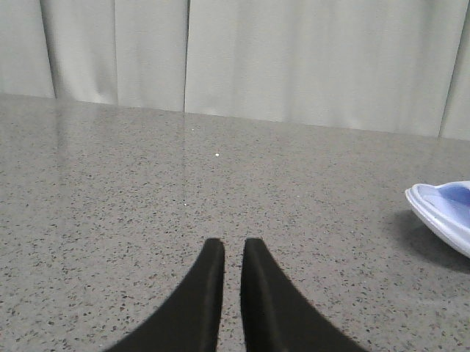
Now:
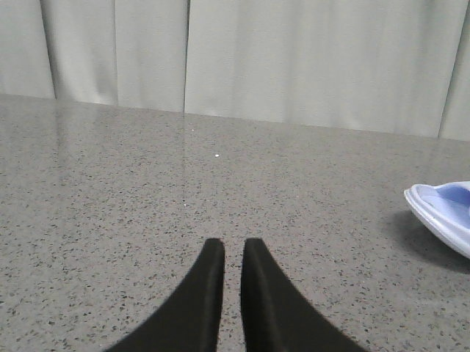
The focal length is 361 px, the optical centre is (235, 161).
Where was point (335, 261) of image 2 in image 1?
[336, 261]
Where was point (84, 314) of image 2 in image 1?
[84, 314]
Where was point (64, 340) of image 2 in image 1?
[64, 340]
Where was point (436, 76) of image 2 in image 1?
[437, 76]
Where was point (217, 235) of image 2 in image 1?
[217, 234]
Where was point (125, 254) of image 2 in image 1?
[125, 254]
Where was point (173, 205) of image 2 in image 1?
[173, 205]
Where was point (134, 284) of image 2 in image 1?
[134, 283]
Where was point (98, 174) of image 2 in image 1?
[98, 173]
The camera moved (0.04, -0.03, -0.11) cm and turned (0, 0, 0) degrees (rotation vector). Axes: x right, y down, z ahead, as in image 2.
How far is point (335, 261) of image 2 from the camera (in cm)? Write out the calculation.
In image 1: (336, 261)
Lens distortion: small
Without the rotation = (336, 261) rotated by (0, 0, 0) degrees = (336, 261)
Shift in x = 336 - 335 = 1 px, too small to triangulate
Estimated depth: about 27.4 cm
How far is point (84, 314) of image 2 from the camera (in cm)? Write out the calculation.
In image 1: (84, 314)
Lens distortion: small
Without the rotation = (84, 314) rotated by (0, 0, 0) degrees = (84, 314)
Shift in x = 84 - 84 = 0 px, too small to triangulate
Estimated depth: about 20.9 cm
